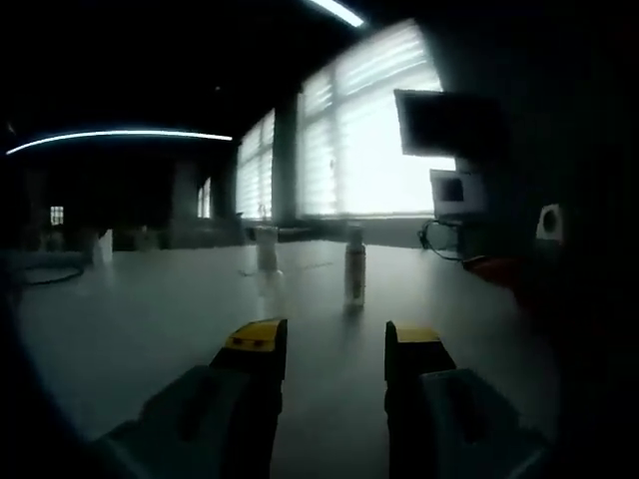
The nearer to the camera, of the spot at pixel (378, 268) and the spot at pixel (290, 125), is the spot at pixel (378, 268).
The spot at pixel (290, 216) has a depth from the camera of 2.54 m.
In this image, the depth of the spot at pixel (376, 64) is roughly 1.49 m.
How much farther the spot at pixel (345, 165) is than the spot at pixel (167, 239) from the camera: 0.95 m.
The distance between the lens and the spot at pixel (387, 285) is 0.40 m.
